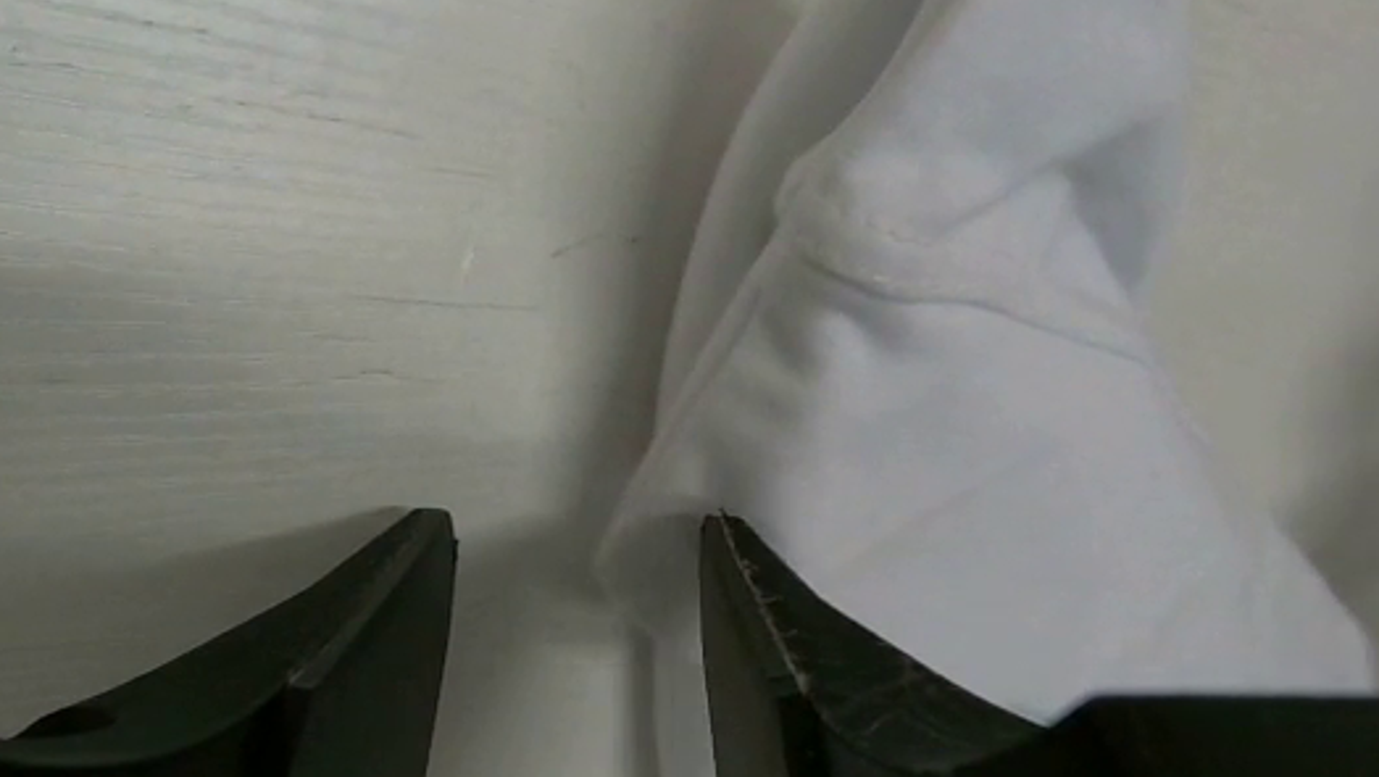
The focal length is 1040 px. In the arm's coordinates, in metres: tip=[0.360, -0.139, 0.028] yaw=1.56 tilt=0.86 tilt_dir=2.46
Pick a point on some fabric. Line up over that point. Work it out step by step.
Fabric: pixel (919, 385)
Going straight down, the gripper lands at: (512, 506)
Offset right in the picture ≈ 0.044 m
Offset up in the picture ≈ 0.021 m
Picture right, in the arm's axes = (cos(yaw), sin(yaw)) = (cos(1.56), sin(1.56)) = (0.011, 1.000)
Picture up, in the arm's axes = (-sin(yaw), cos(yaw)) = (-1.000, 0.011)
Move = offset right × picture right + offset up × picture up = 0.044 × (0.011, 1.000) + 0.021 × (-1.000, 0.011) = (-0.021, 0.044) m
Target = tip + move = (0.360, -0.139) + (-0.021, 0.044) = (0.339, -0.095) m
Length of the move = √((-0.021)² + 0.044²) = 0.049 m
Lined up to begin with (within 0.02 m)? 0.049 ≥ 0.02, so no
